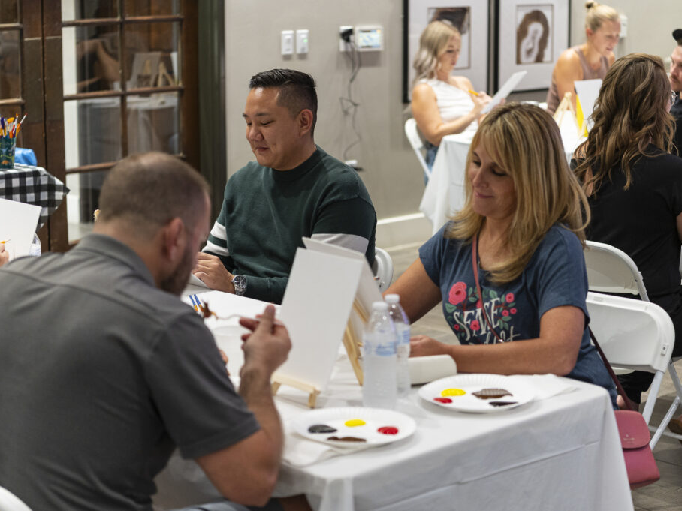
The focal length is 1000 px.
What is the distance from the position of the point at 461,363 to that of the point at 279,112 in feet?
3.74

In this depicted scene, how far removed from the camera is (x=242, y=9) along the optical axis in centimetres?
548

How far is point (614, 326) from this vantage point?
2517 mm

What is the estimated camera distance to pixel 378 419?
5.80 ft

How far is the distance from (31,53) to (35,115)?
298 millimetres

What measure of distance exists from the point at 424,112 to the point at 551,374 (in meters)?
3.81

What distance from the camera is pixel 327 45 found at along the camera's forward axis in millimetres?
5888

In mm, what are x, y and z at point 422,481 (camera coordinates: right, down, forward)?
(135, 375, 1649)

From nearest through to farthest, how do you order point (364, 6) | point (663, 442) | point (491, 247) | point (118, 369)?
point (118, 369) < point (491, 247) < point (663, 442) < point (364, 6)

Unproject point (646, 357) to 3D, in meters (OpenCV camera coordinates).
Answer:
(0.76, 0.25, 2.46)

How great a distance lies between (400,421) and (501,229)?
68 centimetres

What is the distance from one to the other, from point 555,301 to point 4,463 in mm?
1114

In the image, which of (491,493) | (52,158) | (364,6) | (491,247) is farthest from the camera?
(364,6)

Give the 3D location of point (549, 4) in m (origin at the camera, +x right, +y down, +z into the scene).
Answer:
(1.54, -1.86, 7.32)

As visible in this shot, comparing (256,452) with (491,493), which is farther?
(491,493)

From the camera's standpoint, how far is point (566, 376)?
81.0 inches

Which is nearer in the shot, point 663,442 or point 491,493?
point 491,493

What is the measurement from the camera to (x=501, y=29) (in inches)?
273

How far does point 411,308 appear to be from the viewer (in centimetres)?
244

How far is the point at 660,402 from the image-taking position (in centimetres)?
377

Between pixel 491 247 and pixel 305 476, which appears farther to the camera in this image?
pixel 491 247

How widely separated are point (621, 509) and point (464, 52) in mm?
5153

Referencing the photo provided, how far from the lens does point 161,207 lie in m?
1.54
